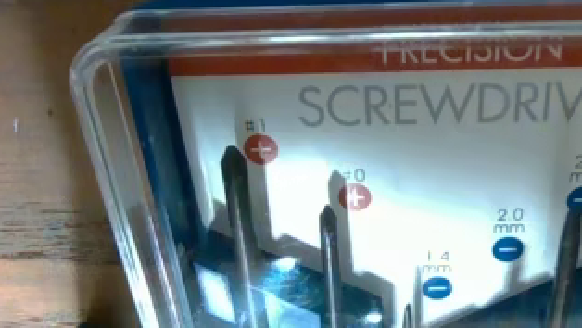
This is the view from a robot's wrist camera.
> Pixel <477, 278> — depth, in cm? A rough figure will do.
8
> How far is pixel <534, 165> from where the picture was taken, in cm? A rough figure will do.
7
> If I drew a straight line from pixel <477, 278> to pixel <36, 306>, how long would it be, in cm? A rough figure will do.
7
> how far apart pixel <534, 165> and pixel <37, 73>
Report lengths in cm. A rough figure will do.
6
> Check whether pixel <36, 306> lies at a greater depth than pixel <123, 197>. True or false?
true
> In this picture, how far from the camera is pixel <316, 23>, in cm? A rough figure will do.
6
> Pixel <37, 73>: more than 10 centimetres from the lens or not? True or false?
false
